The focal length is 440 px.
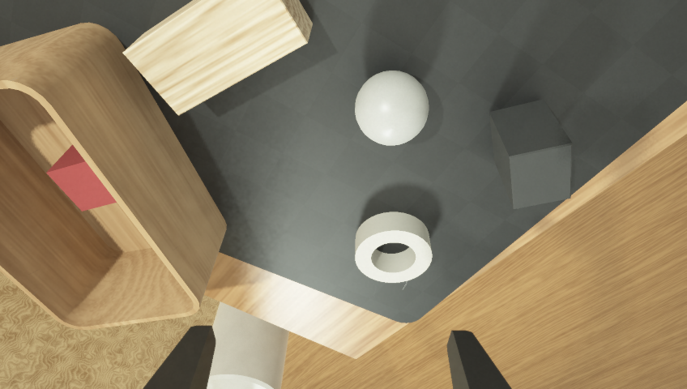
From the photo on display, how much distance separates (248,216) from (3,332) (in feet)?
1.30

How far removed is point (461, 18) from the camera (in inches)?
8.88

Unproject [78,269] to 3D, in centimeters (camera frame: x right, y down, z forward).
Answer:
(-18.7, 5.3, 30.9)

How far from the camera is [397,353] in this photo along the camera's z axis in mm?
1568

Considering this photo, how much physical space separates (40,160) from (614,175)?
0.38m

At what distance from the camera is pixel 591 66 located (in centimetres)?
23.9

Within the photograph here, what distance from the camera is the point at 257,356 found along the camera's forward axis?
0.45 m

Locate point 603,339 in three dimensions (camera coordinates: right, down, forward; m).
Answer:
(0.875, 0.488, 1.470)

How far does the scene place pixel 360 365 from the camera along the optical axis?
1630mm

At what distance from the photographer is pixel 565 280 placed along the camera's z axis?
1286mm

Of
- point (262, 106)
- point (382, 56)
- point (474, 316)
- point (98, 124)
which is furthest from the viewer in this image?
point (474, 316)

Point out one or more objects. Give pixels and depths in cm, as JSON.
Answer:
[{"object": "block", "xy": [216, 46], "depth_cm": 21.0}, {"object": "ball", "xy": [391, 108], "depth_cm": 21.8}, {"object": "bin", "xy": [131, 162], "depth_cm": 23.1}]

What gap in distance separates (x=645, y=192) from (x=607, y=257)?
0.23 metres

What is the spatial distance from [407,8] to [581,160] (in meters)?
0.15

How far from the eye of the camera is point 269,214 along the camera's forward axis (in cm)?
31.7

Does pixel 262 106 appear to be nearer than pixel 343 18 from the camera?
No

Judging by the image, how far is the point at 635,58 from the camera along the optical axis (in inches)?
9.28

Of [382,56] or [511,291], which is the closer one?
[382,56]
